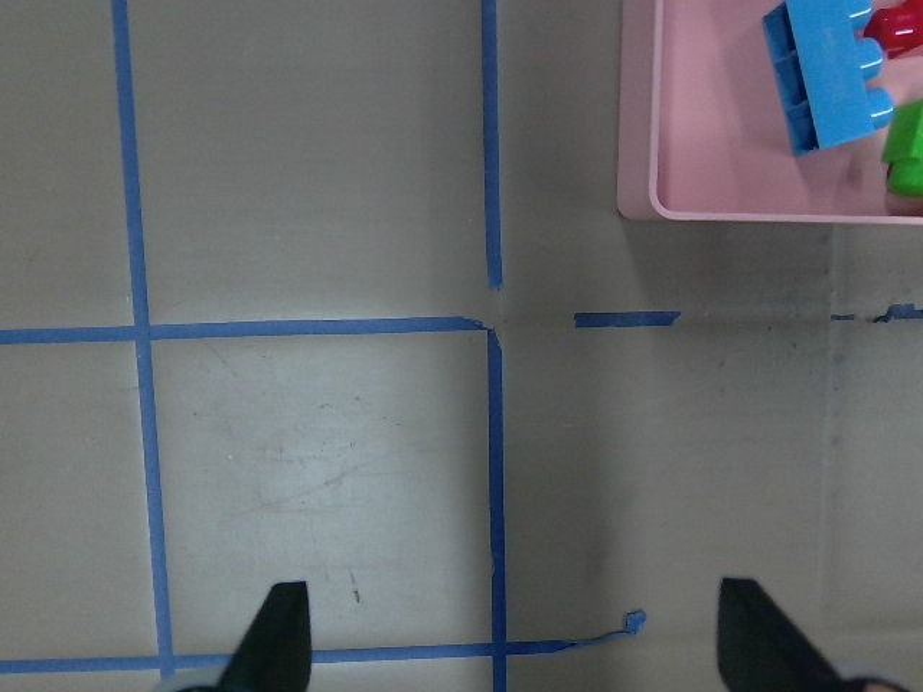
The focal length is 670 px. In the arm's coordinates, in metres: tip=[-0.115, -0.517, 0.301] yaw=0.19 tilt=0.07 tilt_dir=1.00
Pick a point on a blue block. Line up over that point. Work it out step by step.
Blue block: at (825, 65)
Where the gripper would land: (467, 402)
Gap right in the picture ≈ 0.227 m
Gap up in the picture ≈ 0.212 m
Picture right, in the arm's axes = (cos(yaw), sin(yaw)) = (cos(0.19), sin(0.19)) = (0.982, 0.189)
Picture up, in the arm's axes = (-sin(yaw), cos(yaw)) = (-0.189, 0.982)
Move = gap right · picture right + gap up · picture up = 0.227 · (0.982, 0.189) + 0.212 · (-0.189, 0.982) = (0.183, 0.251) m
Target = tip + move = (-0.115, -0.517) + (0.183, 0.251) = (0.068, -0.266) m
Distance to move = √(0.183² + 0.251²) = 0.311 m
Lined up before the move (within 0.02 m)? 0.311 ≥ 0.02, so no
